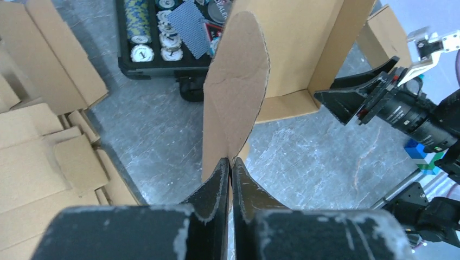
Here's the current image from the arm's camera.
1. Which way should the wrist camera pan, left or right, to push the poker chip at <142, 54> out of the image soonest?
right
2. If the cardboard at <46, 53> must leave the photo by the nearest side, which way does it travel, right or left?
left
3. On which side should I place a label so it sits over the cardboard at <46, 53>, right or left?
left
